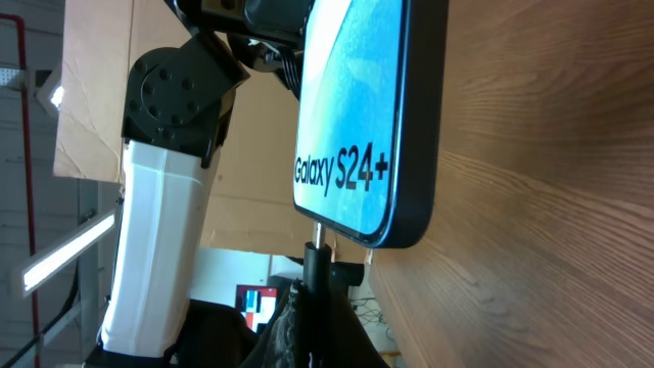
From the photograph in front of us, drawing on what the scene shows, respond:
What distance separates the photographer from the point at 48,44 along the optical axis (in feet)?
9.66

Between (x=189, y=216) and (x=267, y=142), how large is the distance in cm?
62.1

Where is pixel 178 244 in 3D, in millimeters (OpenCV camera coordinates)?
(-112, 48, 253)

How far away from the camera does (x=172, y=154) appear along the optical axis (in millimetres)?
227

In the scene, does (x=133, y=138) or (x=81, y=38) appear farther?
(x=81, y=38)

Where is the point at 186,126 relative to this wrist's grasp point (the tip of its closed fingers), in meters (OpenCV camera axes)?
(-0.092, -0.072, 0.126)

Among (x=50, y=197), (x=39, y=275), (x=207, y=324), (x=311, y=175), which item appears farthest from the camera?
(x=50, y=197)

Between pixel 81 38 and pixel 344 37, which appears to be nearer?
pixel 344 37

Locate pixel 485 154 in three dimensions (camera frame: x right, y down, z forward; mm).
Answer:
(233, -40, 476)

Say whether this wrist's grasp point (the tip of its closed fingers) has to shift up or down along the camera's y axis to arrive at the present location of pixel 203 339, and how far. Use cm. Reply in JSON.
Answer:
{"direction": "down", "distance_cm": 11.7}

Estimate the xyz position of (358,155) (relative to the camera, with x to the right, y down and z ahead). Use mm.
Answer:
(6, -5, 62)

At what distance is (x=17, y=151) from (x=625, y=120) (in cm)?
439.0

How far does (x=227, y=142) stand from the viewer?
844 millimetres

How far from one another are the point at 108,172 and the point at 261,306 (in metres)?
2.50

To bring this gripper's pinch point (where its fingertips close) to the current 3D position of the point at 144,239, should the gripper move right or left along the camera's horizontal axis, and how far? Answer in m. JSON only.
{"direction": "left", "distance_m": 0.135}

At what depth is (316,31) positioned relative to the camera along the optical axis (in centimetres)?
10.1

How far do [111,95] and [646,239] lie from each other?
3.158ft

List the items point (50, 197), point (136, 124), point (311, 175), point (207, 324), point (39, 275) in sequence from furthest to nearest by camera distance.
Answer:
point (50, 197)
point (39, 275)
point (207, 324)
point (136, 124)
point (311, 175)

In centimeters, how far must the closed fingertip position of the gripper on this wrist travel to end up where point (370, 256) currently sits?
88.3

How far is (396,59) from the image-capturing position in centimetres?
5.1

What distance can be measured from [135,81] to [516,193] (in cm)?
41.6

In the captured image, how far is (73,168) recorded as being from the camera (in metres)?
0.81

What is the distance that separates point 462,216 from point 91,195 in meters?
4.14

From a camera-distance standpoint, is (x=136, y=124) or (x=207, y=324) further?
(x=207, y=324)

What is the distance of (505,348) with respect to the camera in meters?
0.40

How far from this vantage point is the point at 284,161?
0.87 meters

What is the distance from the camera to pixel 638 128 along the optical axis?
275 mm
